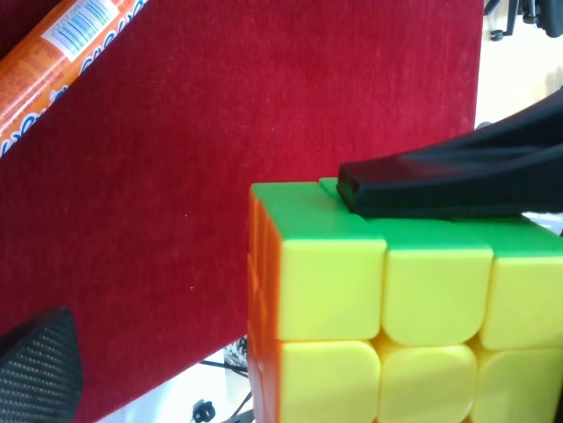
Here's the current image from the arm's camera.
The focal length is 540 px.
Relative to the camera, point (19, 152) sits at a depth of 28.4 cm.
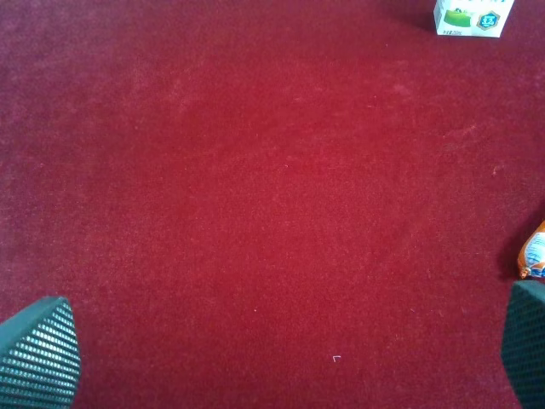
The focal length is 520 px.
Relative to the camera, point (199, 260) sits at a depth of 40.1 cm.
